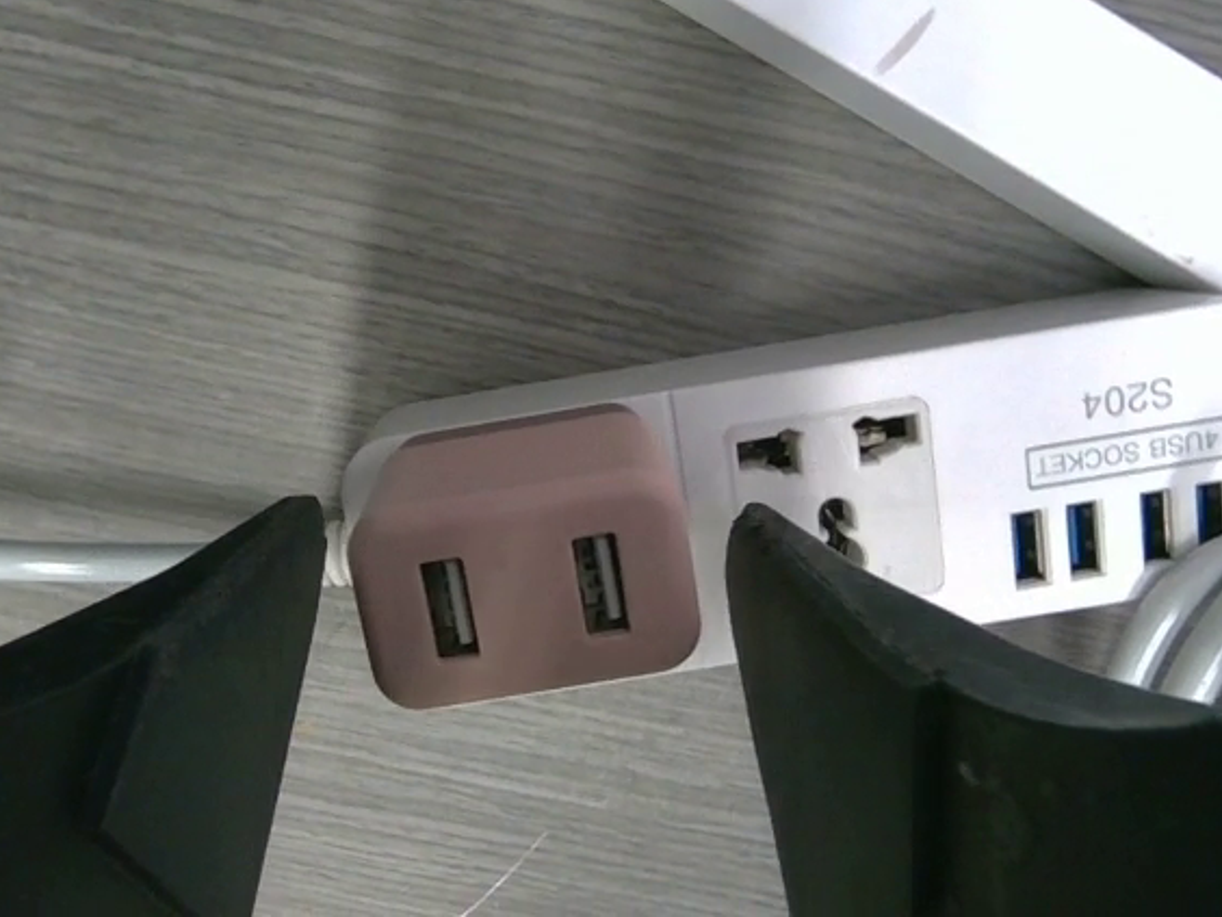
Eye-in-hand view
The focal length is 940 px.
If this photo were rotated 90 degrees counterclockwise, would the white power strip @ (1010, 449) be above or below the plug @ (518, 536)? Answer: above
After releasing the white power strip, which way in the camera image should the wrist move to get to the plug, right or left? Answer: left
